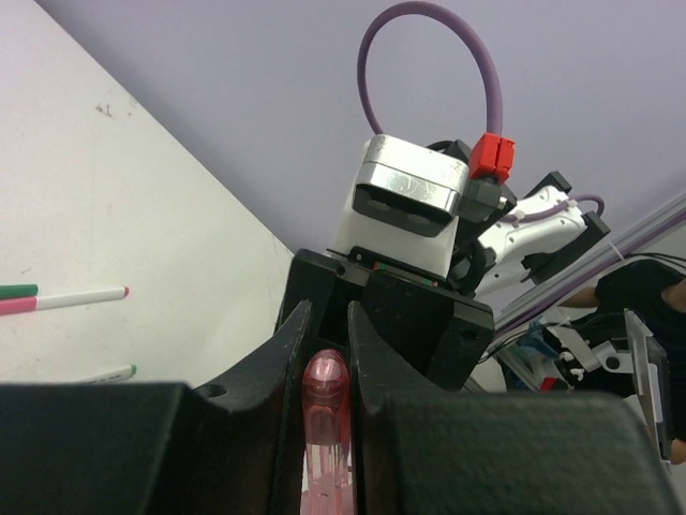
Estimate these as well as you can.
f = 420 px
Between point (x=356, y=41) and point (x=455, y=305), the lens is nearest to point (x=455, y=305).
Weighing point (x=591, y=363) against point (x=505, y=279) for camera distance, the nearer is point (x=505, y=279).
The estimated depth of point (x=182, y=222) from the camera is 0.61 meters.
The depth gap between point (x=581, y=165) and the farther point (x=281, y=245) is 0.11 meters.
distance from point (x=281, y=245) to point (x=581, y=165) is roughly 0.53 meters
